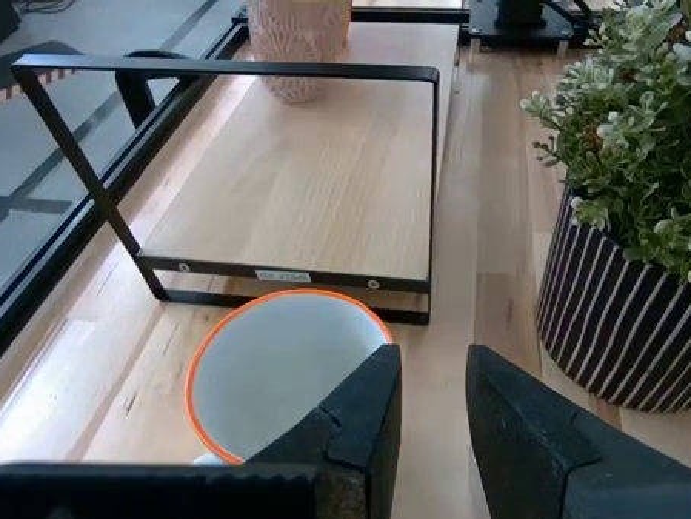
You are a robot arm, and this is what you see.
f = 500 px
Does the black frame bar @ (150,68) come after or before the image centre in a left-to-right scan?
Before

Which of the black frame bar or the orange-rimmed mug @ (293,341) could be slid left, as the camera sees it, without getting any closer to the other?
The black frame bar

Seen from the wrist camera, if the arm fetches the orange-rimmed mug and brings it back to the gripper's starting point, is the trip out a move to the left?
Yes

